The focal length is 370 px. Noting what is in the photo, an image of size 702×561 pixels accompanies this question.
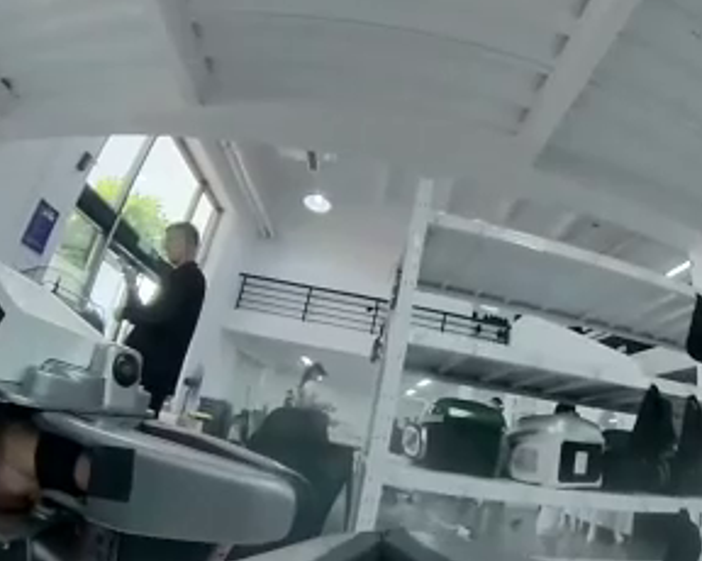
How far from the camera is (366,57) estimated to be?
5.951 ft

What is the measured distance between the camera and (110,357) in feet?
0.528

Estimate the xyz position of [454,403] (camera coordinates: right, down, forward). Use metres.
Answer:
(0.350, 0.416, 1.166)

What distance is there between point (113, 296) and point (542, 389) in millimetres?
4908

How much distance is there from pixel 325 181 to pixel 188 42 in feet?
15.090

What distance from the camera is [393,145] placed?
2.025 m

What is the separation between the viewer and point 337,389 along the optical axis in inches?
230.25

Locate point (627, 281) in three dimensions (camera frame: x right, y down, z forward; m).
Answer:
(1.066, -0.030, 1.202)

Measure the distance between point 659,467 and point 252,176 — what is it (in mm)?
6463

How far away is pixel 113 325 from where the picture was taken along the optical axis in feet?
14.490

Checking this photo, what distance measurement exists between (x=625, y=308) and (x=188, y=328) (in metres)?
2.156

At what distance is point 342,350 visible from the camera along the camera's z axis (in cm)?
618.6

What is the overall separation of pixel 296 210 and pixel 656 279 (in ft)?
21.457

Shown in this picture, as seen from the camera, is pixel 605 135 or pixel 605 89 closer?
pixel 605 89

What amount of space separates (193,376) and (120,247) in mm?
2550

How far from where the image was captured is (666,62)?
1265 mm

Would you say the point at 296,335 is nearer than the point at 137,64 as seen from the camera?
No

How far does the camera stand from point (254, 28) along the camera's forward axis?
175.4 cm

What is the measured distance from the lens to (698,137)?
4.932 feet

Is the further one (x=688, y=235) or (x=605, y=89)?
(x=688, y=235)

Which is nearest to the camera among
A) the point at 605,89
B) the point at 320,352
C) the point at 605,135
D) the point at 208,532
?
the point at 208,532

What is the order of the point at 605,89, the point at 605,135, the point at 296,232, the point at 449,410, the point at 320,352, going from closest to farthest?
the point at 449,410, the point at 605,89, the point at 605,135, the point at 320,352, the point at 296,232

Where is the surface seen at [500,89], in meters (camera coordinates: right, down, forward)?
(0.754, -1.034, 1.778)
